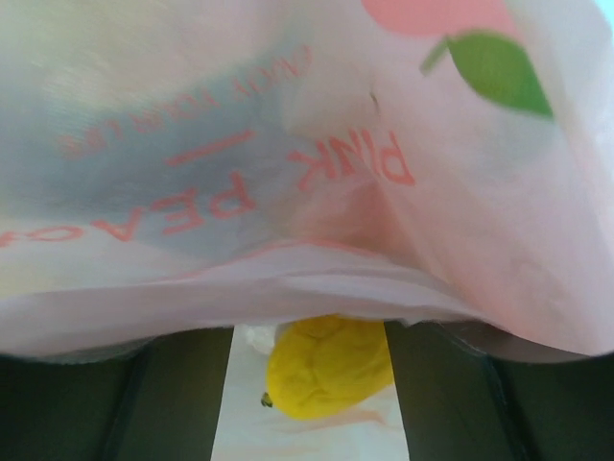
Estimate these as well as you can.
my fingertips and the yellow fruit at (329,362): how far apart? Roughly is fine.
About 4 centimetres straight-line.
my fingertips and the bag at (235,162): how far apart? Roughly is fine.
About 5 centimetres straight-line.
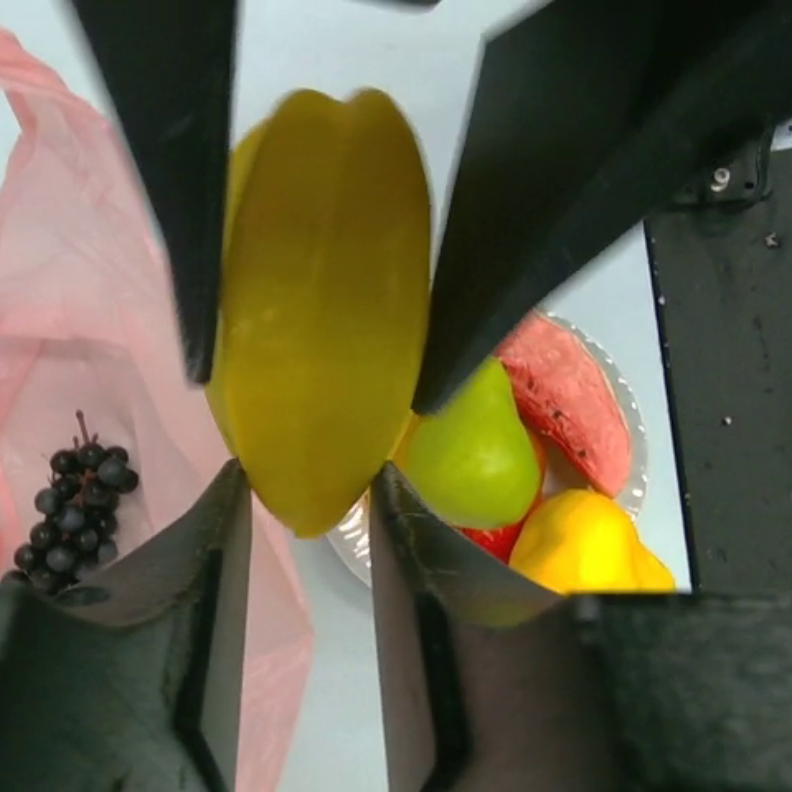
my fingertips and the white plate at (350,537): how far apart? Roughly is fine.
About 26 centimetres straight-line.
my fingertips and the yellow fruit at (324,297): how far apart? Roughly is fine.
About 5 centimetres straight-line.
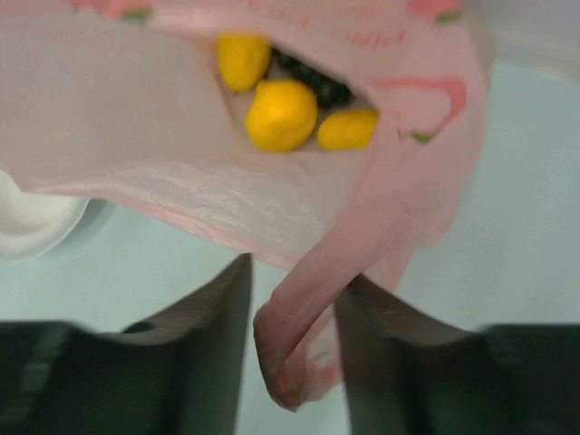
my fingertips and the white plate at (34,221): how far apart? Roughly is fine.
About 44 centimetres straight-line.
